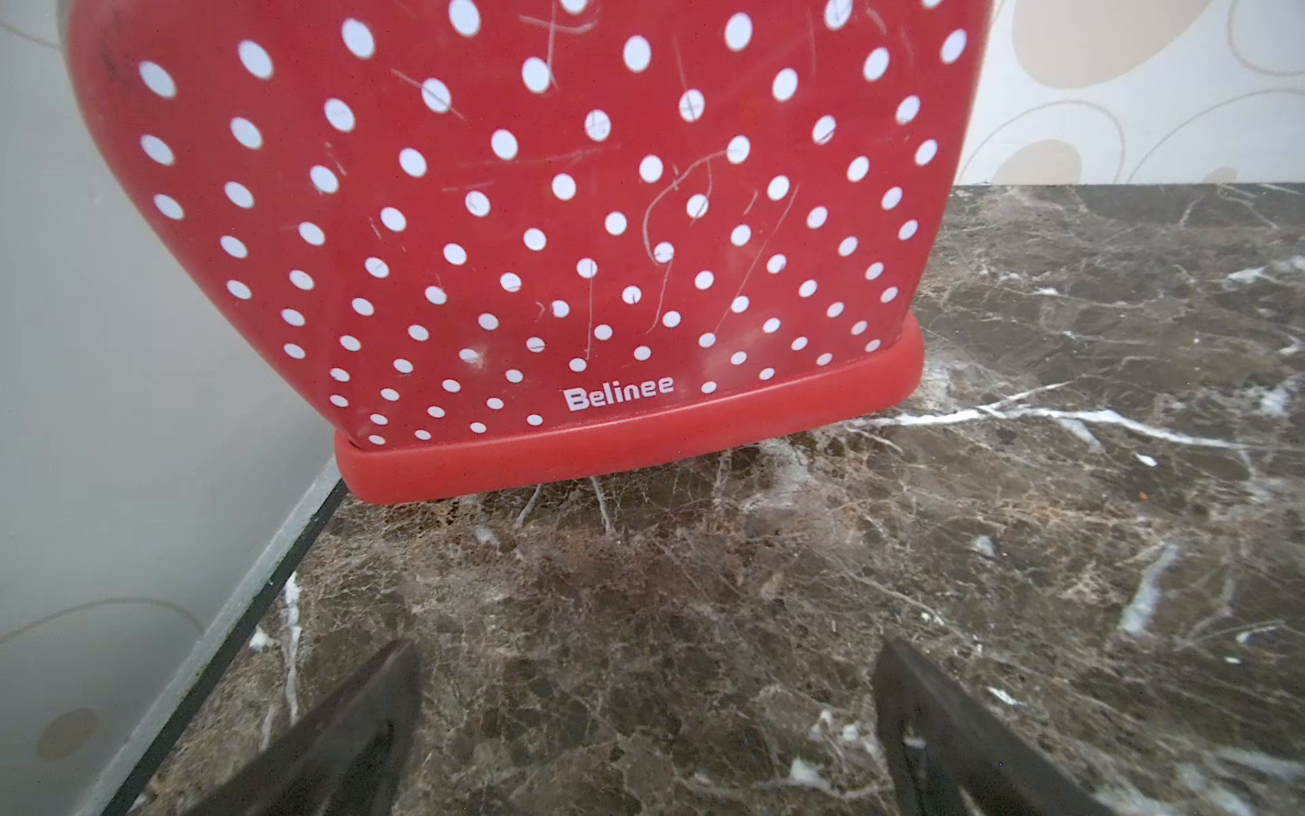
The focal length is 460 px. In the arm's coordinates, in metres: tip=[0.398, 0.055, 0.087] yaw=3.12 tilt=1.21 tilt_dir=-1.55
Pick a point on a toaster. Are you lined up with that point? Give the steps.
Toaster: pixel (494, 211)
Spot straight below the gripper: (677, 736)
Error right in the image ≈ -0.034 m
Error up in the image ≈ 0.095 m
Image right, in the arm's axes = (cos(yaw), sin(yaw)) = (cos(3.12), sin(3.12)) = (-1.000, 0.022)
Image up, in the arm's axes = (-sin(yaw), cos(yaw)) = (-0.022, -1.000)
Move = error right × image right + error up × image up = -0.034 × (-1.000, 0.022) + 0.095 × (-0.022, -1.000) = (0.032, -0.096) m
Goal = tip + move = (0.398, 0.055) + (0.032, -0.096) = (0.430, -0.041) m
Length of the move = √(0.032² + (-0.096)²) = 0.101 m
Lined up (within 0.02 m)? 0.101 ≥ 0.02, so no
